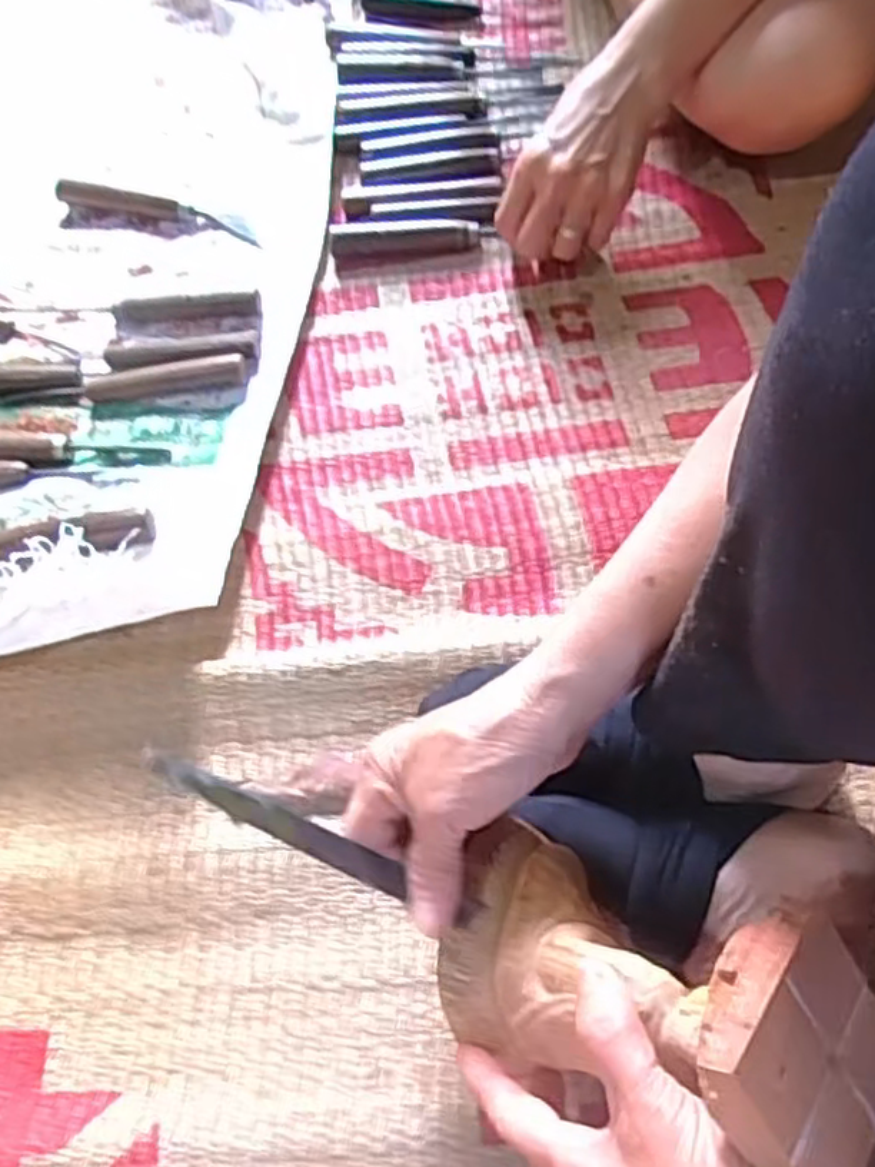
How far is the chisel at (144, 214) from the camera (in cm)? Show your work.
Opposite edges: (56, 197), (245, 228)
Physical size across the line of sight ≈ 14.3 cm
Size in the image = √((245 - 56)² + (228 - 197)²) = 192 px
Focal length ≈ 930 px
Depth = focal length · physical size / size in the image = 930 · 14.3 / 192 = 69.3 cm
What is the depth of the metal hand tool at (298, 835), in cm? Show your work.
Opposite edges: (155, 753), (478, 912)
Physical size across the line of sight ≈ 15.4 cm
Size in the image = √((478 - 155)² + (912 - 753)²) = 360 px
Depth = focal length · physical size / size in the image = 930 · 15.4 / 360 = 39.8 cm
